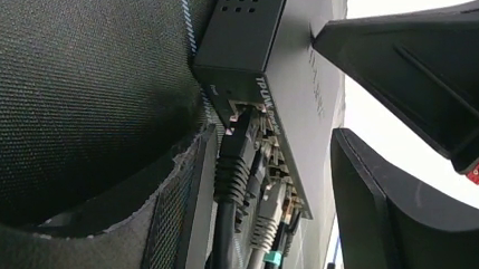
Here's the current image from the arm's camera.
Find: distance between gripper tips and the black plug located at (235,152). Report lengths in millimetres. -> 15 millimetres
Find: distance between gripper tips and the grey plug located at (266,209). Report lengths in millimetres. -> 71 millimetres
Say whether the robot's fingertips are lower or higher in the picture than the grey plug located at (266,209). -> higher
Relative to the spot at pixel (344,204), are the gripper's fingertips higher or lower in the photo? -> higher
